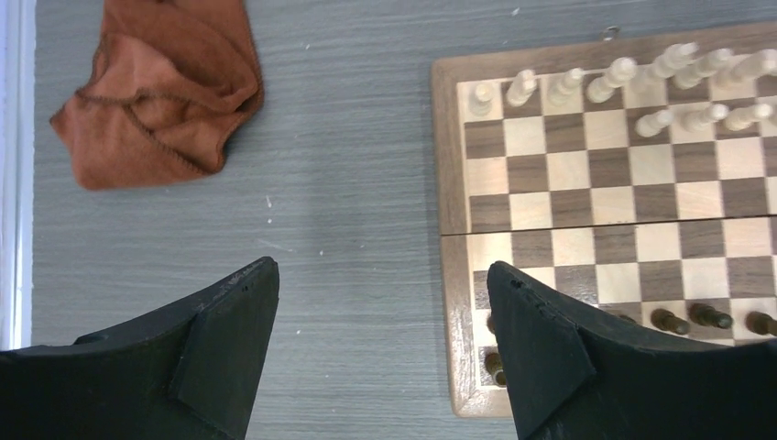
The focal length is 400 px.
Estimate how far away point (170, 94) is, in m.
0.299
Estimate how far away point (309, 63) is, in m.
0.359
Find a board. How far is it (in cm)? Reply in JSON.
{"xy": [624, 214], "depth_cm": 29.8}
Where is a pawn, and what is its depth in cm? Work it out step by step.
Position in the image: (670, 321)
Edges: (652, 316), (689, 328)
Apparent size = √((689 - 652)² + (328 - 316)²) = 39 px
Physical size ≈ 2.6 cm
Depth = focal length · physical size / apparent size = 400 · 2.6 / 39 = 26.7 cm
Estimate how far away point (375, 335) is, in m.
0.342
